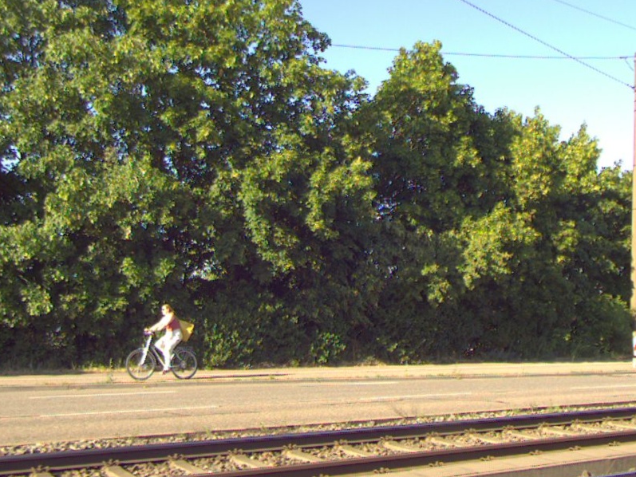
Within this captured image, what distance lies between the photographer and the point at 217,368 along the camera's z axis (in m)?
21.2

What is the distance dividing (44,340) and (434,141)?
1542 cm

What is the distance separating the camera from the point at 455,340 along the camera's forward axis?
27.5m

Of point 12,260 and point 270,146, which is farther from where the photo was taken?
point 270,146

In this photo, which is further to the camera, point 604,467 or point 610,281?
point 610,281

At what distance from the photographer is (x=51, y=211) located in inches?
764

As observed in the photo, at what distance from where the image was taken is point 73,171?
19932mm

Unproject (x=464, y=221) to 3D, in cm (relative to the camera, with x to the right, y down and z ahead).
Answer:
(488, -51, 2706)

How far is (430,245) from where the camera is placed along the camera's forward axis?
2706cm

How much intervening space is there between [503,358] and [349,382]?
10675mm

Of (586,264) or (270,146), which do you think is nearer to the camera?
(270,146)

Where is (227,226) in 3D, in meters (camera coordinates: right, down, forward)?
(-2.58, -0.34, 22.28)

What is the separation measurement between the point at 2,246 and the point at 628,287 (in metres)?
25.4

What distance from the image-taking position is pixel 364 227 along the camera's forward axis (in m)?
25.1

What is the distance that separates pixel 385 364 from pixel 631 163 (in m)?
16.6

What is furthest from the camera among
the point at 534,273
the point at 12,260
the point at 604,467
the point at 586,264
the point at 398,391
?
the point at 586,264

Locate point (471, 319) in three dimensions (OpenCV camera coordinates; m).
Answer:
(5.32, 2.76, 27.88)

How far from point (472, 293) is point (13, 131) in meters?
16.0

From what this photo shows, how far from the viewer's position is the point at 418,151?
96.1ft

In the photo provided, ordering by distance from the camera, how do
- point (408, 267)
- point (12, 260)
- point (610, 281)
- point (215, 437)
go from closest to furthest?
point (215, 437) → point (12, 260) → point (408, 267) → point (610, 281)

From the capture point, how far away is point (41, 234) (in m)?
19.6

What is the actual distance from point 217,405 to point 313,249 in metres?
12.6

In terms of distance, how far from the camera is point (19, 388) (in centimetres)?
1610
